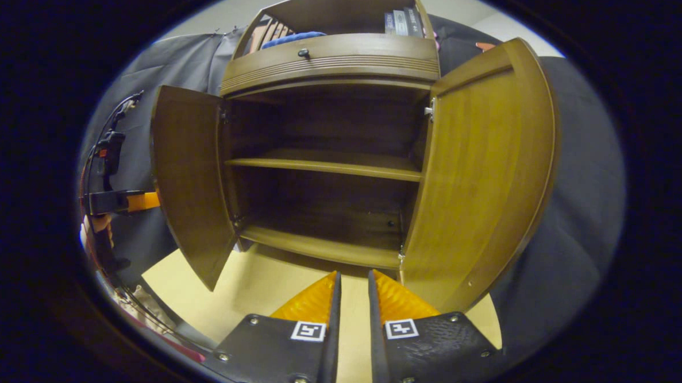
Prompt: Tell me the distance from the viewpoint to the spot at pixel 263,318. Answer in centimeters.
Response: About 6.6 centimeters.

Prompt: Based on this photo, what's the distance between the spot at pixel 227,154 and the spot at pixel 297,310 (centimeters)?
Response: About 52.3 centimeters apart.

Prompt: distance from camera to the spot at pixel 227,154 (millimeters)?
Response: Depth: 455 millimeters.

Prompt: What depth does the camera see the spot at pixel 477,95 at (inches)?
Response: 5.2 inches.

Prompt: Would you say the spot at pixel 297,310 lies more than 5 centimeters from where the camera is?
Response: yes

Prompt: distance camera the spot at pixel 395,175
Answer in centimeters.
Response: 38.2 centimeters.

